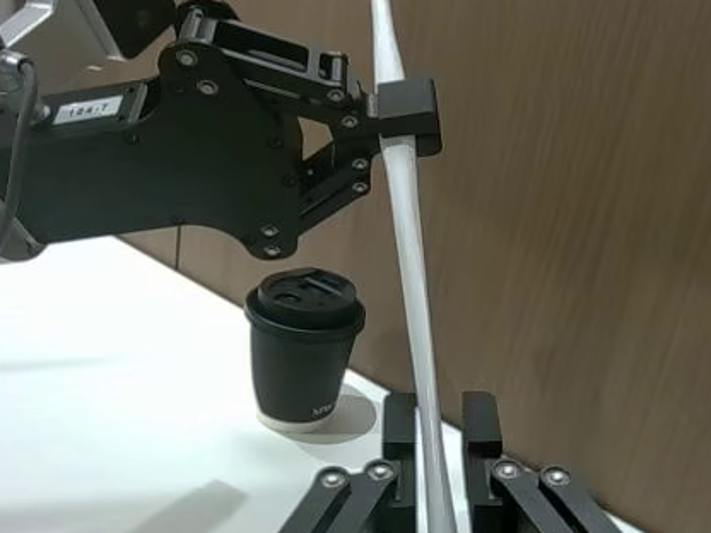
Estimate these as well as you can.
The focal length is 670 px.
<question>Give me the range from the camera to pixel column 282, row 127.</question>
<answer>213 mm.</answer>
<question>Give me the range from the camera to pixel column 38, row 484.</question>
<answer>428 mm.</answer>
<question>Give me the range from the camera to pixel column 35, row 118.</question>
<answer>228 mm.</answer>
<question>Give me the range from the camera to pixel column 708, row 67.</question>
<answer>375 mm.</answer>
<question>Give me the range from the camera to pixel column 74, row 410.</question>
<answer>499 mm.</answer>
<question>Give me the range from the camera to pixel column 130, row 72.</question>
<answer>752 mm.</answer>
